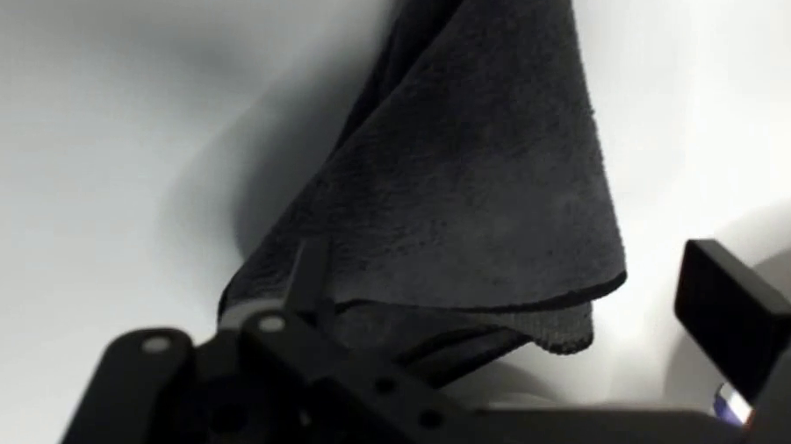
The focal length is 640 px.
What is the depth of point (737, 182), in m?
0.240
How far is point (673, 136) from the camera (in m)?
0.234
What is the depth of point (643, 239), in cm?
24.7
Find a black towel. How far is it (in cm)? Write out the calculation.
Pixel: (456, 196)
Opposite edges: (362, 93), (618, 233)
Span in pixels = √((618 − 362)² + (233 − 93)²) = 292 px
Actual span ≈ 9.9 cm
Depth = focal length × actual span / span in pixels = 640 × 9.9 / 292 = 21.7 cm
